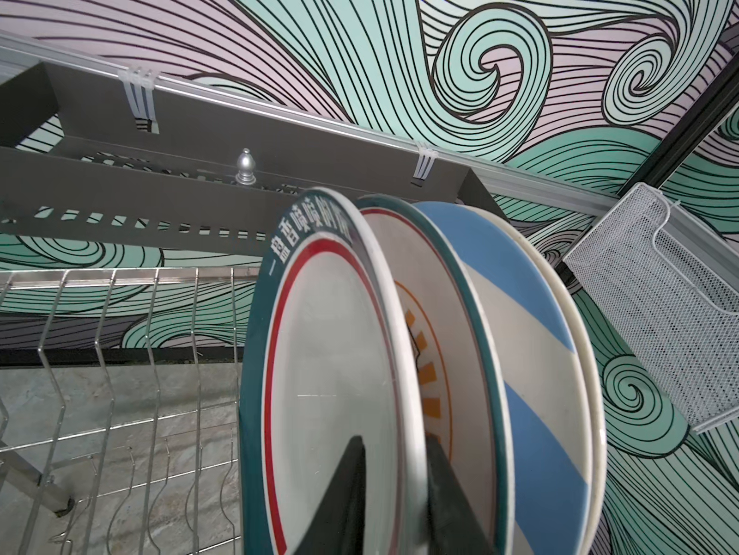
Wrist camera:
Camera distance of the orange-marked plate seen at (434, 375), in inches? Answer in a sentence.
In camera coordinates, the orange-marked plate seen at (434, 375) has a depth of 4.4 inches.

Give me the range from the camera to the blue-striped plate seen at (525, 336). Give it in inches. Answer in a sentence.
The z-distance from the camera to the blue-striped plate seen at (525, 336) is 4.7 inches.

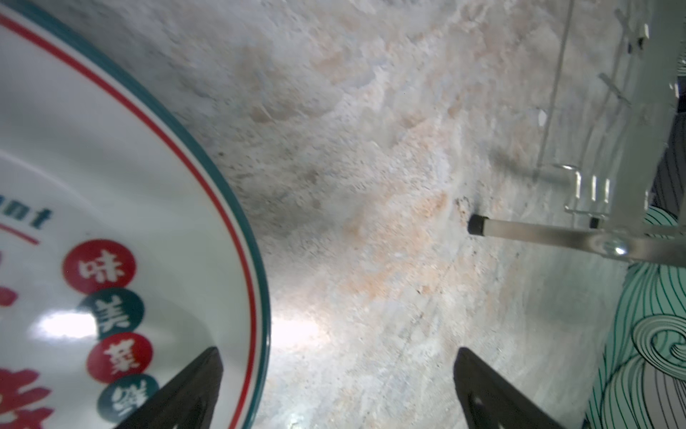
Camera distance of the spot at (296, 410), in inches? Answer in a sentence.
In camera coordinates, the spot at (296, 410) has a depth of 5.4 inches.

Give me the range from the camera to the green-rimmed plate seen at (111, 186). Give it in inches. Answer in a sentence.
The z-distance from the camera to the green-rimmed plate seen at (111, 186) is 3.1 inches.

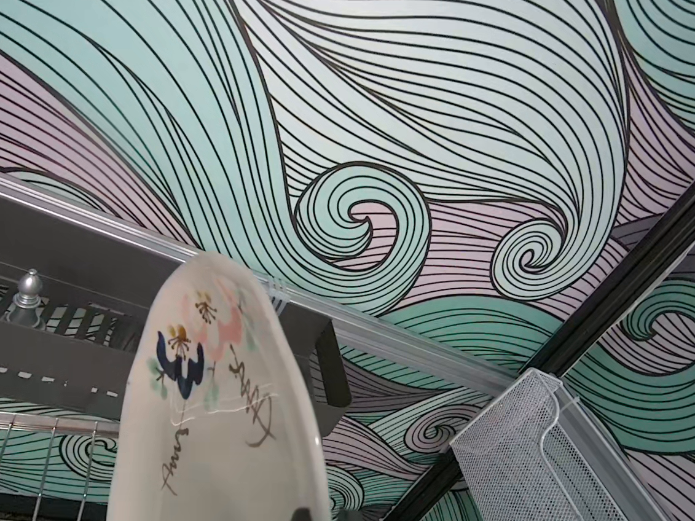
Camera distance of the spot at (659, 448), in inches? Answer in a sentence.
In camera coordinates, the spot at (659, 448) has a depth of 17.7 inches.

Give me the range from the camera to the spot at (116, 39). Give it in inches. Answer in a sentence.
The z-distance from the camera to the spot at (116, 39) is 12.3 inches.

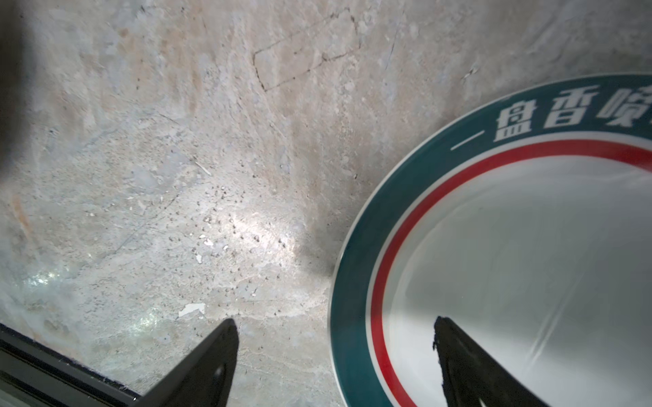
Camera distance of the green-rimmed plate seen at (494, 247), in inches? Answer in a sentence.
In camera coordinates, the green-rimmed plate seen at (494, 247) has a depth of 4.6 inches.

Give me the range from the camera to the spot at (195, 255). Give it in inches. Answer in a sentence.
The z-distance from the camera to the spot at (195, 255) is 5.7 inches.

